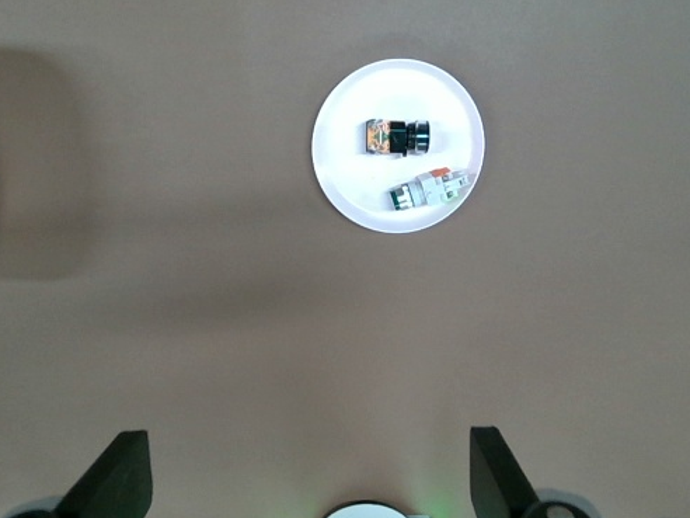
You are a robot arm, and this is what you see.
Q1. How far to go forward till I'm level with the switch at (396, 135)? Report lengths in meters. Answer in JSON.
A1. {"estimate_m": 0.421}

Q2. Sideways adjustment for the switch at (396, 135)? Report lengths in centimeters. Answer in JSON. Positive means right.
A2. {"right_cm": 6.8}

